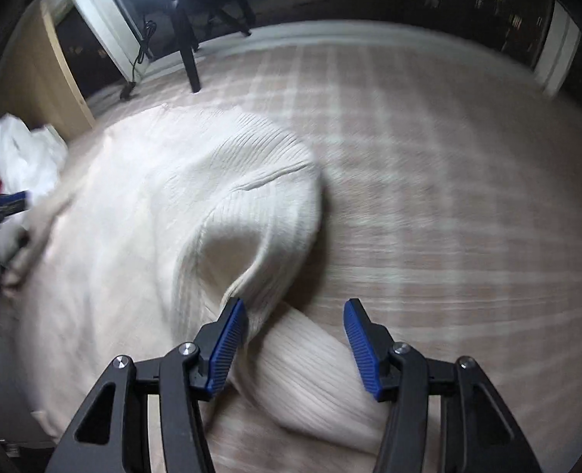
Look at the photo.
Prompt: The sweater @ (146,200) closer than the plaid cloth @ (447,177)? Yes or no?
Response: No.

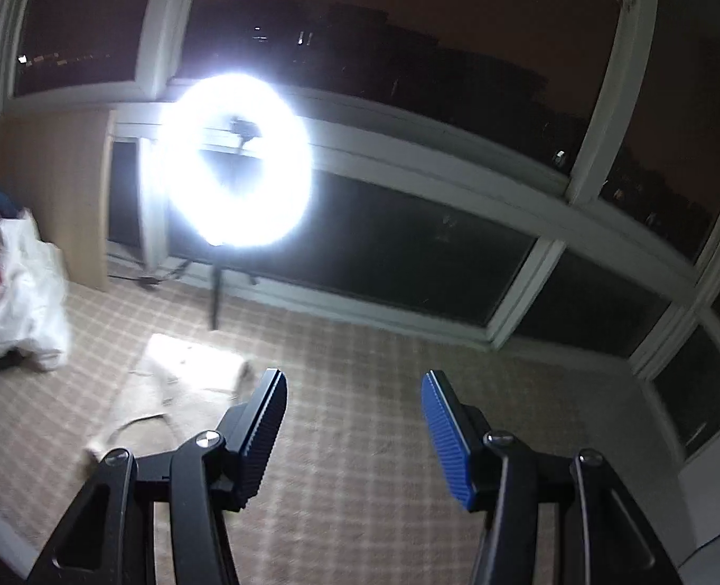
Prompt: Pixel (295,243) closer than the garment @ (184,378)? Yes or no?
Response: No.

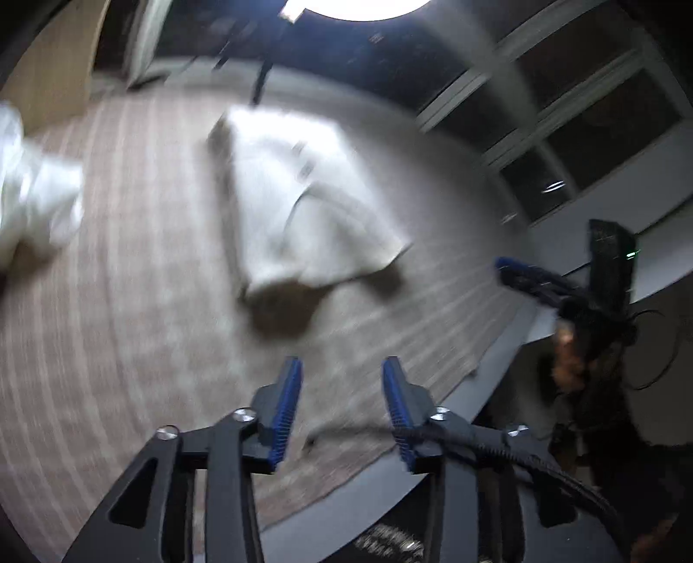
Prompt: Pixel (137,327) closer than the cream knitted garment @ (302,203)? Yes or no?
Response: Yes.

